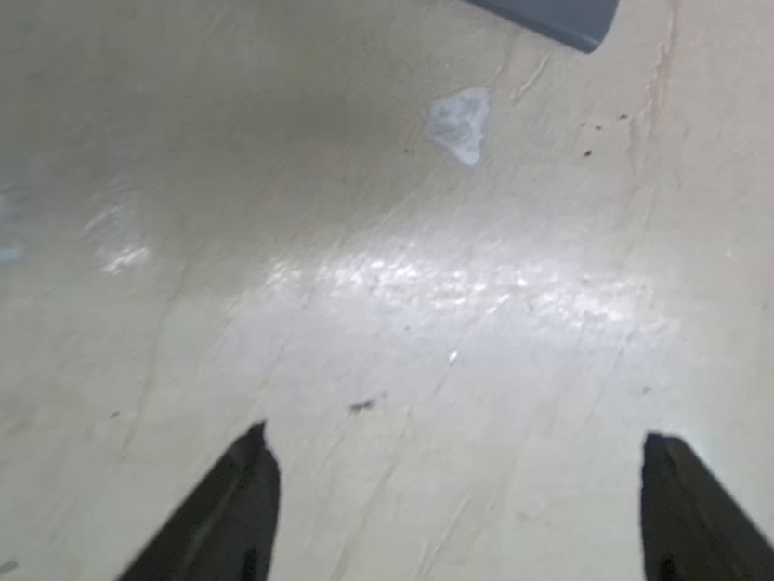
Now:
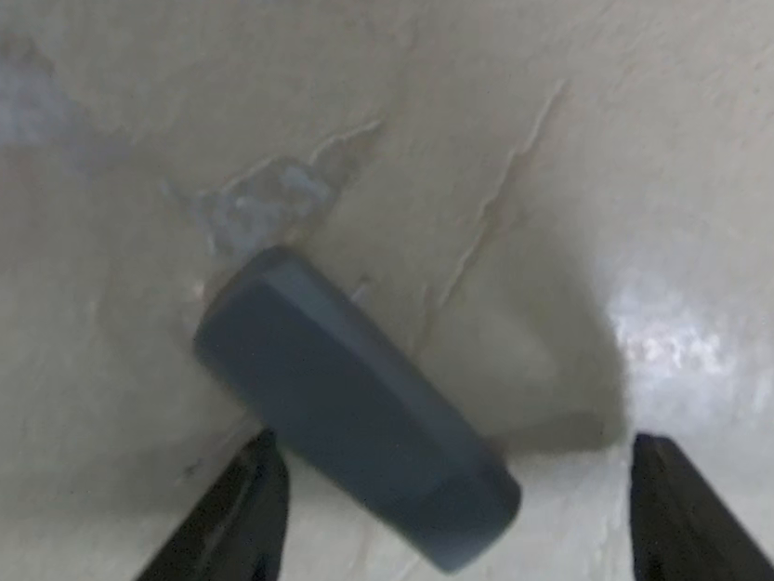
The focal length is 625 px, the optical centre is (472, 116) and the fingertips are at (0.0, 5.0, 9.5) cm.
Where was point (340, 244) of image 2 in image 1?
out of view
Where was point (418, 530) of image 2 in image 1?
[545, 41]
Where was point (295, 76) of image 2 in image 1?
out of view
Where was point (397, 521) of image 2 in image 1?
[533, 31]
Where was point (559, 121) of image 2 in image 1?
out of view
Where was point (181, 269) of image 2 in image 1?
out of view
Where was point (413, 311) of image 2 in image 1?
out of view
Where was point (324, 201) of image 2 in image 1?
out of view
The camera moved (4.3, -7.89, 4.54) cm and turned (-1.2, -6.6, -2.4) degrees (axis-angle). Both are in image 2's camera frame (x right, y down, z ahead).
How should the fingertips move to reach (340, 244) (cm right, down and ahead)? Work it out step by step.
In image 1: out of view, so can't triangulate
Depth by eye ≈ 8.7 cm
Right of the camera = (x − centre x) × depth / focal length = (340 − 472) × 8.7 / 625 = -1.8 cm
Down from the camera = (y − centre y) × depth / focal length = (244 − 116) × 8.7 / 625 = 1.8 cm
From the fingertips = (right, down, depth) − fingertips = (-1.8, 1.8, 8.7) − (0.0, 5.0, 9.5) = (-1.8, -3.2, -0.8) cm
Would closing now pinch that exact spot? no
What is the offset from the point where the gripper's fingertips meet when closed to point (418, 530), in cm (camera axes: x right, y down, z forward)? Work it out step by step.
In image 1: (545, 41)
Lens distortion: small
Without the rotation = (545, 41) rotated by (1.2, 6.6, 2.4) degrees = (623, 31)
Disparity in y = 31 − 530 = -499 px
Pixels from centre = 31 − 116 = -85 px
Depth = (focal length × move down − pixels from centre × move ahead) / disparity = (625 × (-7.89) − (-85) × 4.54) / (-499) = (-4931.25 − (-385.9)) / (-499) = -4545.35 / (-499) = 9.1 cm
Right of the camera ≈ -0.8 cm
Down from the camera ≈ 5.6 cm
From the fingertips = (right, down, depth) − fingertips = (-0.8, 5.6, 9.1) − (0.0, 5.0, 9.5) = (-0.8, 0.6, -0.4) cm
Would closing now pinch that exact spot? yes
